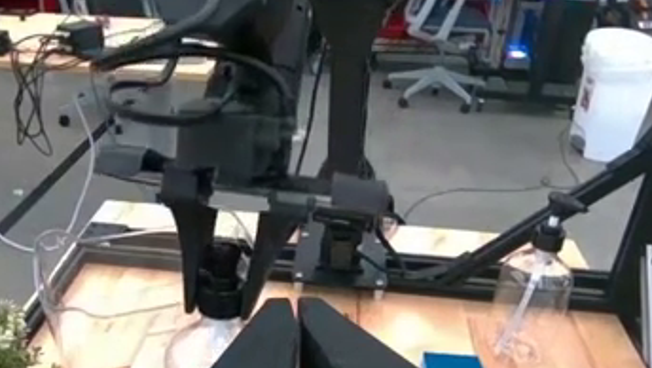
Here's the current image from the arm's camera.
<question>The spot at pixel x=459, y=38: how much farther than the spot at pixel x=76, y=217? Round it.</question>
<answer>152 centimetres</answer>
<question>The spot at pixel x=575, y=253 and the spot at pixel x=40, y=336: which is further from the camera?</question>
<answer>the spot at pixel x=575, y=253</answer>
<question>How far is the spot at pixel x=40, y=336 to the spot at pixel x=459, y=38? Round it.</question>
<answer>378 centimetres</answer>
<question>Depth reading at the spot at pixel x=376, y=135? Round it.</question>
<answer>357 centimetres</answer>
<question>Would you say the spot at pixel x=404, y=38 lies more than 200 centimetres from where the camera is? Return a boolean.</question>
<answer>true</answer>
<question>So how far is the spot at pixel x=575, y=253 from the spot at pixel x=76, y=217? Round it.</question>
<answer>218 centimetres</answer>
